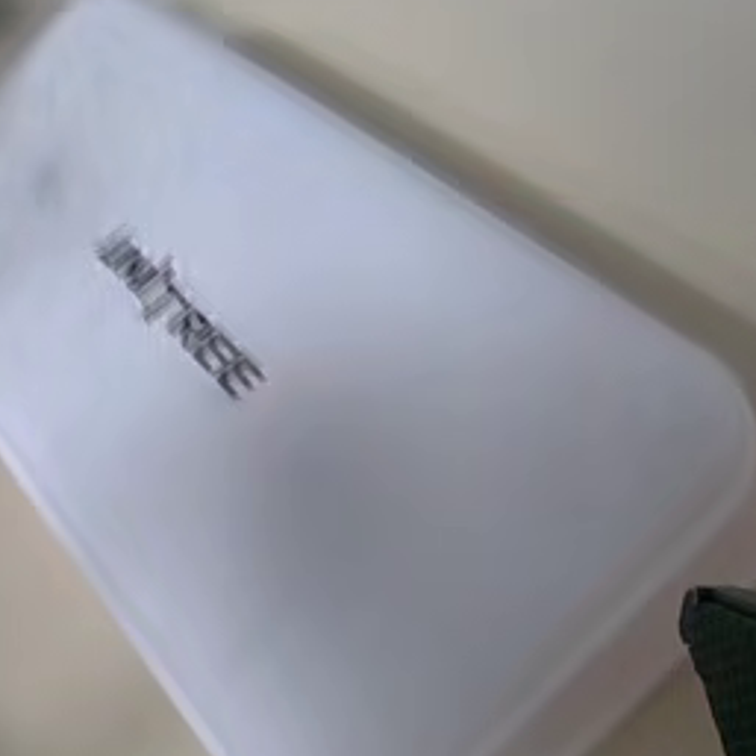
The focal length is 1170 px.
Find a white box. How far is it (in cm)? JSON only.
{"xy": [389, 483], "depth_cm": 15.1}
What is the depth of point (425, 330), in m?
0.157
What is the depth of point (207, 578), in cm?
16.5
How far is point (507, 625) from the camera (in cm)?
13.4
